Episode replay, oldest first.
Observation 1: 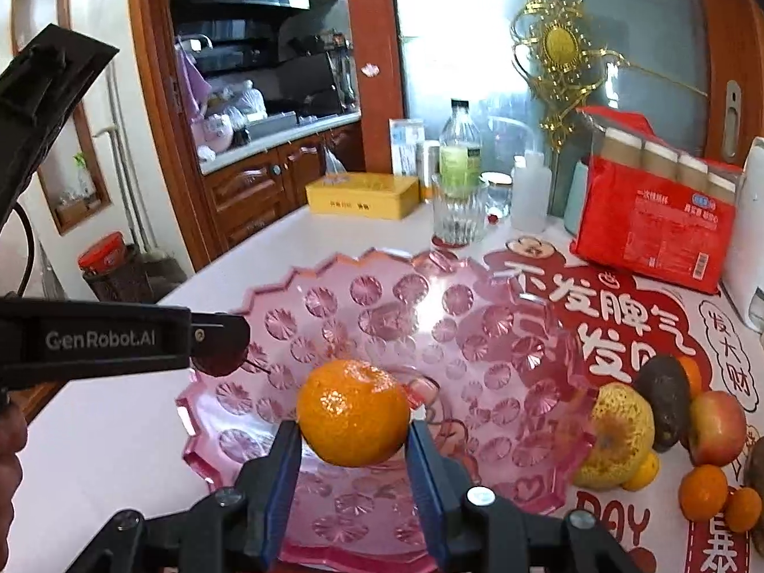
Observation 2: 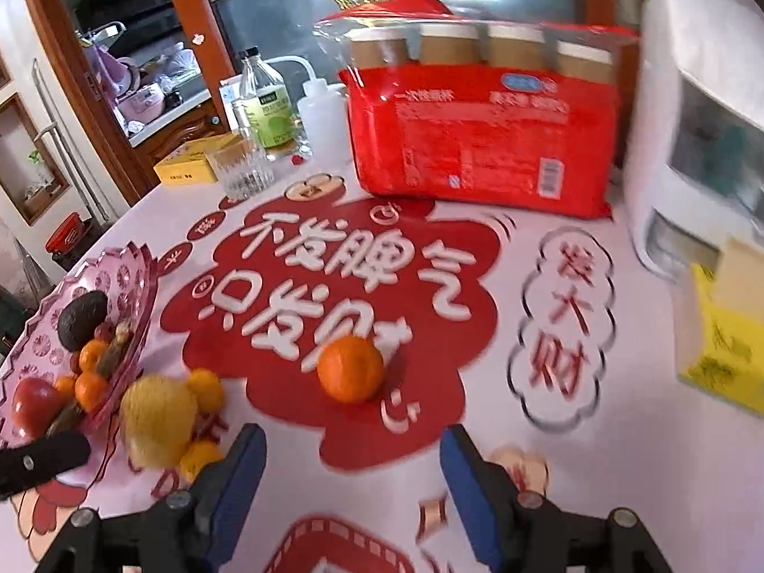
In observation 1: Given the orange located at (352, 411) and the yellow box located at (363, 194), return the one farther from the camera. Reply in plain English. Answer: The yellow box, by depth.
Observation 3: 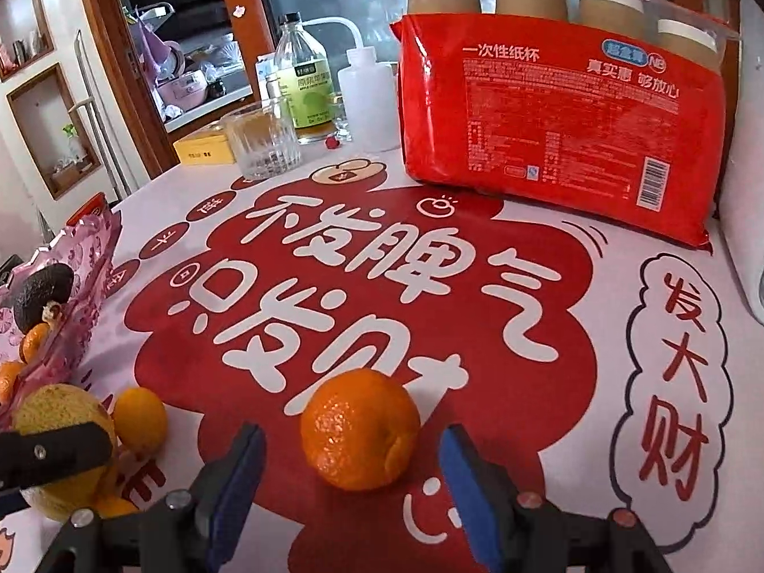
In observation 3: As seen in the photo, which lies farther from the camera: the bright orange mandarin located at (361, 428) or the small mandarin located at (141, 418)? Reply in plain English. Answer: That's the small mandarin.
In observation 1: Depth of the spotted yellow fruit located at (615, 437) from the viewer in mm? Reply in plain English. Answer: Maybe 162 mm.
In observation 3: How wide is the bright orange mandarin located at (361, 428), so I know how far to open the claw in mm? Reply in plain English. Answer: 42 mm
